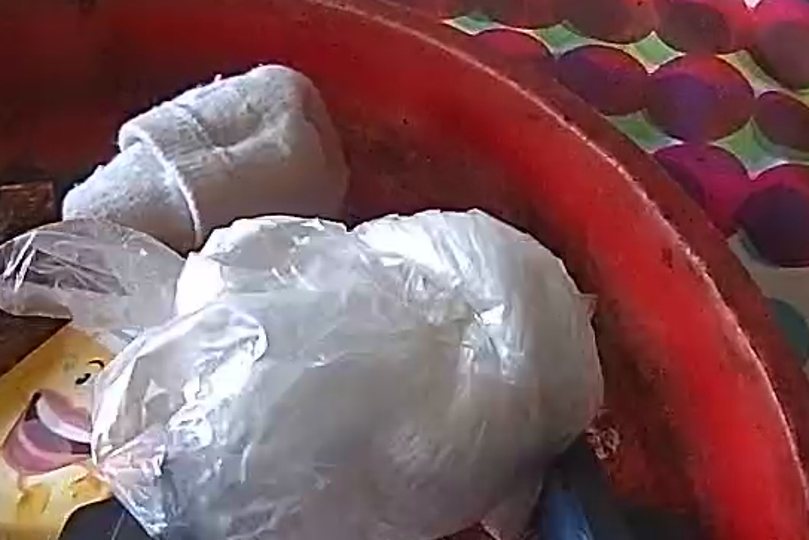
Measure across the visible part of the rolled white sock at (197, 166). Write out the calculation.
Physical size ≈ 6.5 cm
Opposite edges: (66, 196), (338, 134)
Size in the image = √((338 - 66)² + (196 - 134)²) = 279 px
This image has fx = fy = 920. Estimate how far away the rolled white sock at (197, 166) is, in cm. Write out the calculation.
Distance from the camera = focal length · physical size / size in the image = 920 · 6.5 / 279 = 21.4 cm
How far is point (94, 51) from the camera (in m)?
0.251
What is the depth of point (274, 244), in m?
0.112
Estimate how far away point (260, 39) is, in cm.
24.3
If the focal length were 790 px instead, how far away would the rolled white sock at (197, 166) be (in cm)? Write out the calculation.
Distance from the camera = focal length · physical size / size in the image = 790 · 6.5 / 279 = 18.4 cm
